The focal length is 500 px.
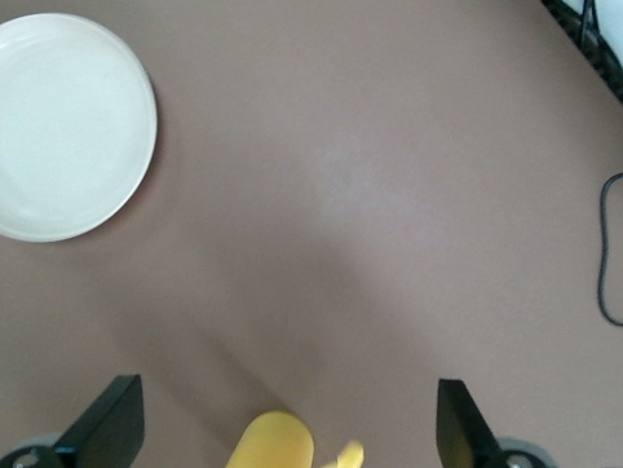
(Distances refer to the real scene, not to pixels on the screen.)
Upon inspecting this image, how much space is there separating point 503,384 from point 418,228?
153mm

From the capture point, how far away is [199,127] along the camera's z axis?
44.8 centimetres

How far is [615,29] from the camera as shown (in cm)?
41.8

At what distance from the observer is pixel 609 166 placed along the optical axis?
421mm

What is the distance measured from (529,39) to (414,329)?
10.79 inches

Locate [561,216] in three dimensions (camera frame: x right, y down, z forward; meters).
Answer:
(0.217, -0.015, 0.425)

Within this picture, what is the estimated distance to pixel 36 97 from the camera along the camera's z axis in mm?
454

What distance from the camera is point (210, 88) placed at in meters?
0.447

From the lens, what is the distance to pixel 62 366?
1.514 ft

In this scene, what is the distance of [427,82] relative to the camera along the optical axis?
0.432 meters

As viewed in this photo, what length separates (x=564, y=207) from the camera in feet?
1.392

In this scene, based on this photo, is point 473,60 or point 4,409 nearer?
point 473,60

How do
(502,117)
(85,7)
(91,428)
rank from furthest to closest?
(85,7)
(502,117)
(91,428)

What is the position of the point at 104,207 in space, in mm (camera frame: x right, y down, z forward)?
(-181, -24, 441)

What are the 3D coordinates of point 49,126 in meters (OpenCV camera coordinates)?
(-0.237, -0.098, 0.455)

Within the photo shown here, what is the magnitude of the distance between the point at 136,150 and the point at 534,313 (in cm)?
37.5

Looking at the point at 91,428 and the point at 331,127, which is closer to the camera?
the point at 91,428

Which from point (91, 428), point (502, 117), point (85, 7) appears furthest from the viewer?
point (85, 7)

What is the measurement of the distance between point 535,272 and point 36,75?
47.9cm

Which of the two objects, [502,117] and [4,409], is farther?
[4,409]

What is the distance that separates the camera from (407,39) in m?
0.433

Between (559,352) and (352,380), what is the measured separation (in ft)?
0.589

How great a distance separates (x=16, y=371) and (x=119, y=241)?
153 millimetres
